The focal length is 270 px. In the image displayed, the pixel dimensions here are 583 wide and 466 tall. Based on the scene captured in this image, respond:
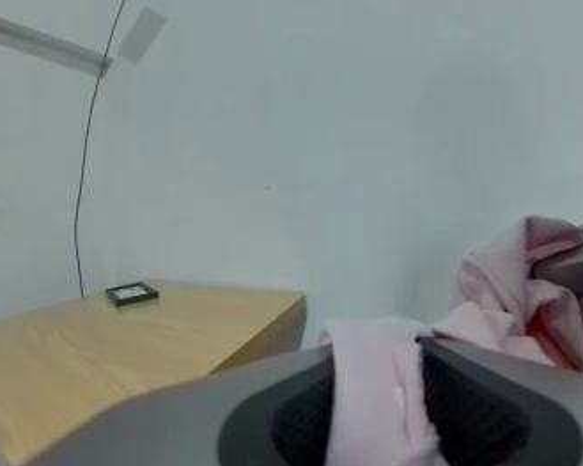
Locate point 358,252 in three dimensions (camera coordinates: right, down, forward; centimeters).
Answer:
(15.7, 4.8, 62.6)

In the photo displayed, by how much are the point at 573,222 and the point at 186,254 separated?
106.4 cm

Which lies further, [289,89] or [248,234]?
[248,234]

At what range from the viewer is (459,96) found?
45.8 centimetres

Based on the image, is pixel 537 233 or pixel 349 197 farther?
pixel 349 197

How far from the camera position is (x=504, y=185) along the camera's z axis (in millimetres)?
441

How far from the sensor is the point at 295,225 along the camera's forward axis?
694 mm

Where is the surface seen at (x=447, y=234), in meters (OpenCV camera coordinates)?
(0.339, 0.009, 0.519)

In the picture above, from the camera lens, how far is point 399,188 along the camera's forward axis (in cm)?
55.9

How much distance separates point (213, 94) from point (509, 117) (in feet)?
2.613

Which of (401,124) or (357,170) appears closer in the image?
(401,124)

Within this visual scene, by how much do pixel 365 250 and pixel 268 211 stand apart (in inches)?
10.81

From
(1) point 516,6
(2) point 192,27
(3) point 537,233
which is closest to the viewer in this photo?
(3) point 537,233

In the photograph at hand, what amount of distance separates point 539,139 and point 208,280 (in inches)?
38.28

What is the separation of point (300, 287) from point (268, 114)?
46.1cm

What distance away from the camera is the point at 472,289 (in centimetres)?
13.3

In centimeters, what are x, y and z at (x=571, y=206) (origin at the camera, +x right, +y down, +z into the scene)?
(59.7, -4.9, 36.6)

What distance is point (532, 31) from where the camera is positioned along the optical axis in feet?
1.115

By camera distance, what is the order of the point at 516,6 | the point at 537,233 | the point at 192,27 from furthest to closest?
the point at 192,27 → the point at 516,6 → the point at 537,233

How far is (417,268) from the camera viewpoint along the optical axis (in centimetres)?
56.4

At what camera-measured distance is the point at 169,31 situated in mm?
828

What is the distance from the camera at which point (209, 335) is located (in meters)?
0.500

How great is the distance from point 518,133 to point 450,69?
0.708 feet
